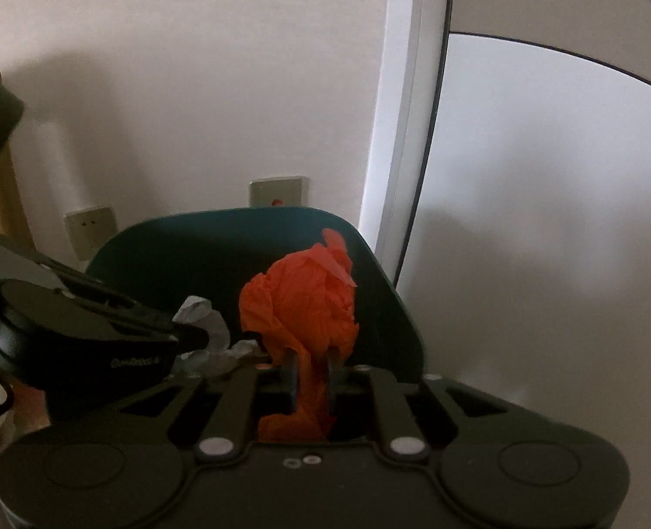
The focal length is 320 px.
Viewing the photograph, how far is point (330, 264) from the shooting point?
17.0cm

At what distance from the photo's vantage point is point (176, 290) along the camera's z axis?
0.297 meters

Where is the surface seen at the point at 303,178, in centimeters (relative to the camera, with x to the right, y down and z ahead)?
(-3.3, -13.3, 49.0)

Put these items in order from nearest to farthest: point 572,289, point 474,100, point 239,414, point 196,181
point 239,414, point 572,289, point 474,100, point 196,181

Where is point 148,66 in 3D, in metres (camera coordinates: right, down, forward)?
(-0.225, -0.257, 0.315)

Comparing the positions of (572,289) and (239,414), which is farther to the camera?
(572,289)

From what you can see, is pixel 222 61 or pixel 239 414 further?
pixel 222 61

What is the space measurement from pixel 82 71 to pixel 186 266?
31.7cm

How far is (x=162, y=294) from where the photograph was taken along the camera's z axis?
0.288 m

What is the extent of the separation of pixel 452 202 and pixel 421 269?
127 millimetres

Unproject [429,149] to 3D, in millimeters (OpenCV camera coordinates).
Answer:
(150, -166, 432)

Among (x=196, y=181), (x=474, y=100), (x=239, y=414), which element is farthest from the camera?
(x=196, y=181)

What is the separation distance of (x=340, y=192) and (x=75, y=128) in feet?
1.394

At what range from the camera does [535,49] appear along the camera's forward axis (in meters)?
0.224

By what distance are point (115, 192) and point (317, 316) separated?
41.1cm

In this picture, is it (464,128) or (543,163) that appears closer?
(543,163)

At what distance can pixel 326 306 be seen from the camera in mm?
156

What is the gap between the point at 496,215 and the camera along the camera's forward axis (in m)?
0.336

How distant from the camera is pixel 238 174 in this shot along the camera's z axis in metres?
0.453

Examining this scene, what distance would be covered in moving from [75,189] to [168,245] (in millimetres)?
262

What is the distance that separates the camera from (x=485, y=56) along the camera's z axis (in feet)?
0.947

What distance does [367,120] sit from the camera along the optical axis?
0.459 metres

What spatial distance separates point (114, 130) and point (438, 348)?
56.8 cm
